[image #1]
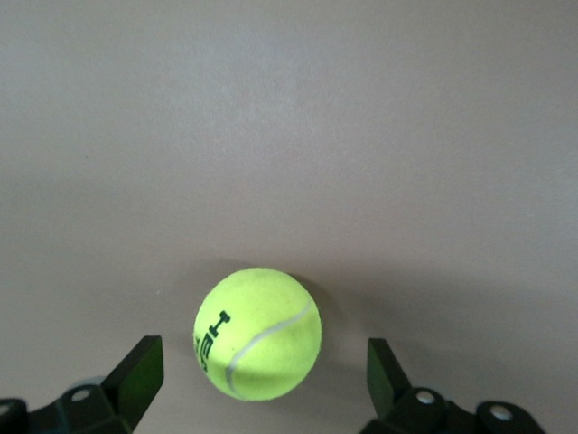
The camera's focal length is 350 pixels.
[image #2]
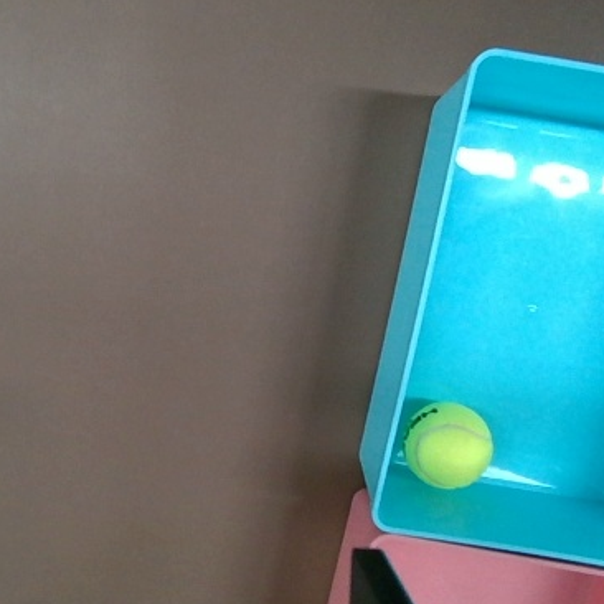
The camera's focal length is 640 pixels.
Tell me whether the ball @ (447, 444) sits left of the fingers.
no

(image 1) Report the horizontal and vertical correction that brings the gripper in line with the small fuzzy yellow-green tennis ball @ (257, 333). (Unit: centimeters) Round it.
left 0 cm, up 1 cm

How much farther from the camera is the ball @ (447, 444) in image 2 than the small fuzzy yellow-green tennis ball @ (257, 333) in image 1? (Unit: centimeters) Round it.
33 cm

